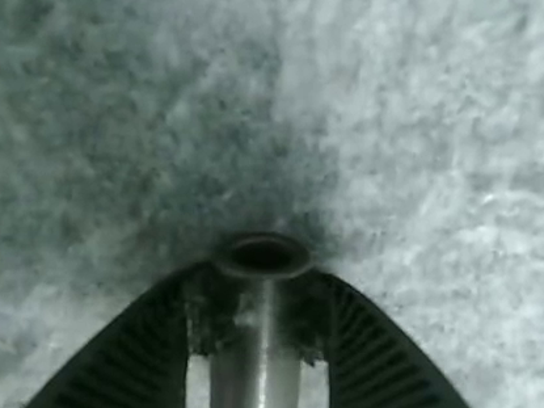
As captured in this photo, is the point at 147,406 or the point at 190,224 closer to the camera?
the point at 147,406

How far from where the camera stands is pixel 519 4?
10.5 cm

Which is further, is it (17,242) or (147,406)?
(17,242)

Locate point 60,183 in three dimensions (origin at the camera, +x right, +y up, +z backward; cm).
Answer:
(-4.1, 0.4, -11.7)

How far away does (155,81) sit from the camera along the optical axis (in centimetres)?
11.1

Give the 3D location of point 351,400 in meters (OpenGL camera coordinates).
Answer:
(0.012, -0.030, -0.091)

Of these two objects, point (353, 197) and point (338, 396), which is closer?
point (338, 396)

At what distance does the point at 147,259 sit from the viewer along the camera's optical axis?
12.0cm

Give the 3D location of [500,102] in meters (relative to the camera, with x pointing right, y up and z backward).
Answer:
(0.043, 0.019, -0.109)

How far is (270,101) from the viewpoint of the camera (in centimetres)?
11.1

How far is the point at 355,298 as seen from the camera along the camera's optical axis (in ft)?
0.349

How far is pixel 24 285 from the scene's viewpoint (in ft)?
0.401

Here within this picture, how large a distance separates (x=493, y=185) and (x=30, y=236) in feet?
0.300

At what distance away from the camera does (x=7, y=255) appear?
0.121 meters

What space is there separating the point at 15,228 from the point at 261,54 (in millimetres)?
60

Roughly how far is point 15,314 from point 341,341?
0.068 meters

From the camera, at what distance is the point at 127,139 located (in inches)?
4.50

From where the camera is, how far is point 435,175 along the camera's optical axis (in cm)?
11.3

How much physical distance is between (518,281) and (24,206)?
0.325ft

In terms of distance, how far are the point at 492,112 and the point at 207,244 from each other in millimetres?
61

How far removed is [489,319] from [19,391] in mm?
98
